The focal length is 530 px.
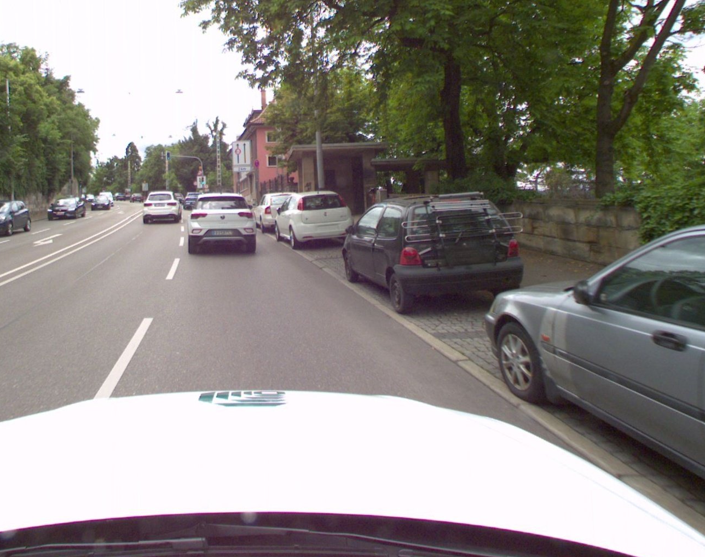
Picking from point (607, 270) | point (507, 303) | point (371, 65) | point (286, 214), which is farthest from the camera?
point (286, 214)

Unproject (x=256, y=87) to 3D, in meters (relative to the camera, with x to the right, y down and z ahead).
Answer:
(-2.32, -4.55, 12.27)

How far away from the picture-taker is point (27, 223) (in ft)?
69.6

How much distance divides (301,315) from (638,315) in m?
4.25

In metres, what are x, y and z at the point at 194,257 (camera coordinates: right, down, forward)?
(-3.88, -0.45, 12.58)

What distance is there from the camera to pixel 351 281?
9.31 metres

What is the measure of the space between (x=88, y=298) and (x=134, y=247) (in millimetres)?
7526

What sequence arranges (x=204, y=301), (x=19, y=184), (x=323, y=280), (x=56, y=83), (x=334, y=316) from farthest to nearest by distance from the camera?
(x=56, y=83) → (x=19, y=184) → (x=323, y=280) → (x=204, y=301) → (x=334, y=316)

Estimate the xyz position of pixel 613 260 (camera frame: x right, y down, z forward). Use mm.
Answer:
(1457, -137, 3533)

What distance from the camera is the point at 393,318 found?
6.77m

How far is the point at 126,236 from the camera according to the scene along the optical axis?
18.0 m

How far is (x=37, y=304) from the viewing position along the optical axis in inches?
275

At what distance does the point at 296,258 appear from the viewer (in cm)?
1258

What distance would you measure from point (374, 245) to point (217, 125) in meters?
70.7

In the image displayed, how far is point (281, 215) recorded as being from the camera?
51.5 ft

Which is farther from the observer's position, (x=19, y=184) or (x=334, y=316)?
(x=19, y=184)

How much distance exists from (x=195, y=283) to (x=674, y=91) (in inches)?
376

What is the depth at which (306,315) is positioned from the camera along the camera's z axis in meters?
6.93

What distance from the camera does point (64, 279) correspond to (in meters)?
9.07

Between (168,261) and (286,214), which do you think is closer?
(168,261)

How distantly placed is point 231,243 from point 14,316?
21.5 ft

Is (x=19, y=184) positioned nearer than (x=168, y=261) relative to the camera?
No

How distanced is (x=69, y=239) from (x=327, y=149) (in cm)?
1224
